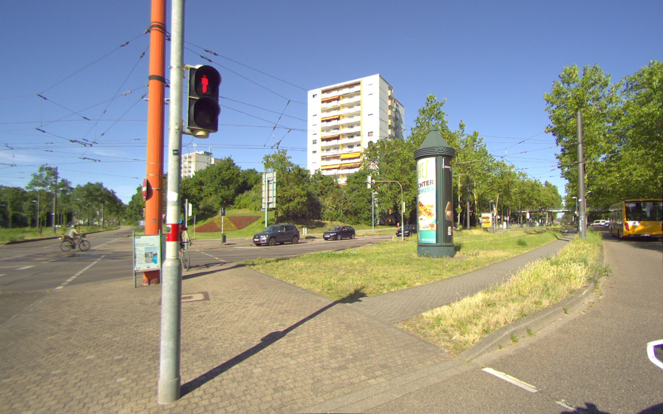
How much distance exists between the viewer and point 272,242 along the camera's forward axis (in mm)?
26496

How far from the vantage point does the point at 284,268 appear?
10504 mm

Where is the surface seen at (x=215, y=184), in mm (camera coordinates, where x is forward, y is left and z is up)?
(62994, 22004, 4551)

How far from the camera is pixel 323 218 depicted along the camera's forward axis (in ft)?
196

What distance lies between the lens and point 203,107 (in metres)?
3.05

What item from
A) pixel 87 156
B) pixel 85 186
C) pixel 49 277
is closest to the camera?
pixel 49 277

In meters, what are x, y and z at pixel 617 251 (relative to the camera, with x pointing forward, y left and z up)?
(15.68, -13.05, -1.85)

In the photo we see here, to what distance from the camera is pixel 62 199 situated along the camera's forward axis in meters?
47.1

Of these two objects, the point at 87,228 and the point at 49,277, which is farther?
the point at 87,228

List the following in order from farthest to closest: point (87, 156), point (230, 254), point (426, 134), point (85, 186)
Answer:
point (85, 186) > point (87, 156) > point (230, 254) > point (426, 134)

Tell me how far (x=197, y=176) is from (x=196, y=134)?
237 ft

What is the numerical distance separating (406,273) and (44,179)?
45255mm

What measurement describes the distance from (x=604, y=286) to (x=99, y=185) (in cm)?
7836

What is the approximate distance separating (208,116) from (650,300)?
8.20m

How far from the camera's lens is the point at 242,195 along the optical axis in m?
63.2

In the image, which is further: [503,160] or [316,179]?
[316,179]

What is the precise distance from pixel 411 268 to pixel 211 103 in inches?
316

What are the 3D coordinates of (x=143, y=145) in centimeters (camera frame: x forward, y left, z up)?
(896, 503, 162)

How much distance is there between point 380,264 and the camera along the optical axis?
1137 centimetres

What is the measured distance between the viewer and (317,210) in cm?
5970

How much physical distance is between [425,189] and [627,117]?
67.1ft

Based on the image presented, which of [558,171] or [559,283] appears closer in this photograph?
[559,283]

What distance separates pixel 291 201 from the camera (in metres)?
49.8
